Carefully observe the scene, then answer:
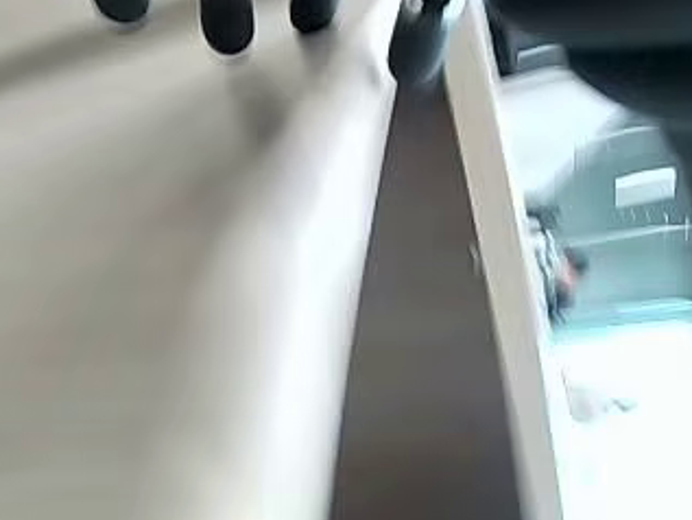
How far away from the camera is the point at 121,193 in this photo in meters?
0.174

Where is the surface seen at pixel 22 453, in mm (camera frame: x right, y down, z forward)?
(-61, 37, 125)

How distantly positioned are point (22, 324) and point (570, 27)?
0.134 meters

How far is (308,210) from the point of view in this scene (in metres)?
0.146

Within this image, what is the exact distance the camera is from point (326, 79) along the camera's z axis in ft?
0.610

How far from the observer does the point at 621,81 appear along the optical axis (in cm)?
7.5

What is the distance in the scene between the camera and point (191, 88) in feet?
0.680

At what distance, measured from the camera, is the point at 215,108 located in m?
0.203

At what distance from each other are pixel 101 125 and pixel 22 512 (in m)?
0.128

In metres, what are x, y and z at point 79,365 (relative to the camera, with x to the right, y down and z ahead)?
(-0.054, 0.021, 0.134)

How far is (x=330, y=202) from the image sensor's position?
0.494 ft

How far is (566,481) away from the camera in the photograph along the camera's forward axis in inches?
10.70

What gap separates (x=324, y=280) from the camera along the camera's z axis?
13.7cm

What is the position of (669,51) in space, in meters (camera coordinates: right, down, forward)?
(0.031, -0.020, 0.070)
